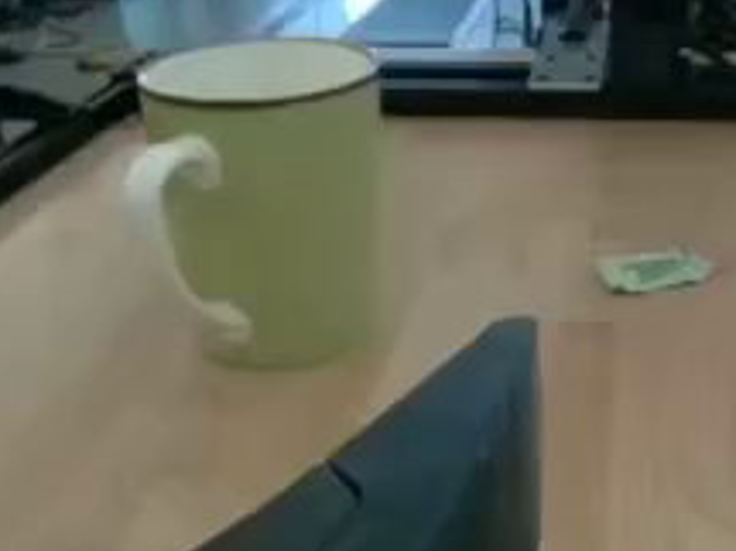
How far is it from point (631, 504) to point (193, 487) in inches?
6.01

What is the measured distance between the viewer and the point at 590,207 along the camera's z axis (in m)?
0.61

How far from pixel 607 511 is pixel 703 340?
122 mm

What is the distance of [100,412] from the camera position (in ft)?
1.53

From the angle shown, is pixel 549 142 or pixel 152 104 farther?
pixel 549 142

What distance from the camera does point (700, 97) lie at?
72.4 cm

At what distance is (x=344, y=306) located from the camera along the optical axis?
0.48 metres

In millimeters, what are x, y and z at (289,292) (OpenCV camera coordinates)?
(-29, 6, 467)

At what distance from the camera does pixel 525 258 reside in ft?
1.83

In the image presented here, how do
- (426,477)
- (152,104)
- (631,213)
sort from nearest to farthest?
1. (426,477)
2. (152,104)
3. (631,213)

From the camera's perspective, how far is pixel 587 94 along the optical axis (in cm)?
74.3

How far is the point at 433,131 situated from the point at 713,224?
0.24 metres

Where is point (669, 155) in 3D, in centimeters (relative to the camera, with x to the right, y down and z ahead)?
(18.9, -7.4, 67.4)

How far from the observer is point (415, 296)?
0.53m

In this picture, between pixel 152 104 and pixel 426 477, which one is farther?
pixel 152 104

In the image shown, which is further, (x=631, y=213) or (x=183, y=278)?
(x=631, y=213)

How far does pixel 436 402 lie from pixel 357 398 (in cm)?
36.9

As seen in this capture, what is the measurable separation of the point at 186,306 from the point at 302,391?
5.7cm

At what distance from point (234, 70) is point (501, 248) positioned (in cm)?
17.3

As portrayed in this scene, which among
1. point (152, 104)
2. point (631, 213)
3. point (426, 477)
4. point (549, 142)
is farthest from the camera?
point (549, 142)

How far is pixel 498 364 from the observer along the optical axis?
9.3 centimetres

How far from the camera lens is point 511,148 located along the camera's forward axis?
70.2 centimetres

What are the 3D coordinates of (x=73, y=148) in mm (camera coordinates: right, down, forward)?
(-181, -82, 748)
